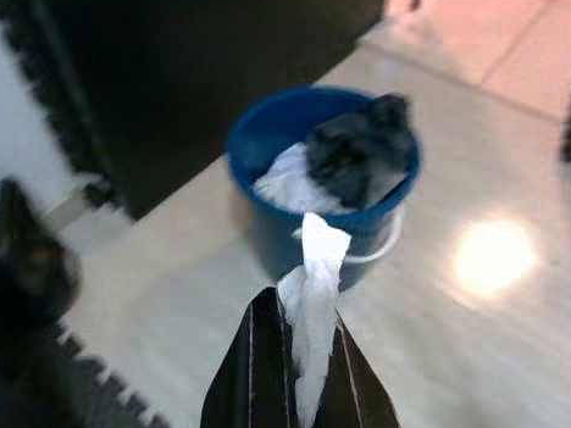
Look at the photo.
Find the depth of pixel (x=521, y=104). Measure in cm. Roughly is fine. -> Approximately 117cm
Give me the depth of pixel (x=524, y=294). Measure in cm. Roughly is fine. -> Approximately 90cm
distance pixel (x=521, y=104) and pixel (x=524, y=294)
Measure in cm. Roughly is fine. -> Approximately 49cm
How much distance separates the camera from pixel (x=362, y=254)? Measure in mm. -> Approximately 777mm
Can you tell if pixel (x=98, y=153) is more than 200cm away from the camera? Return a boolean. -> False
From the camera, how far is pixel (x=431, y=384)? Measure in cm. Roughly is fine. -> Approximately 81cm
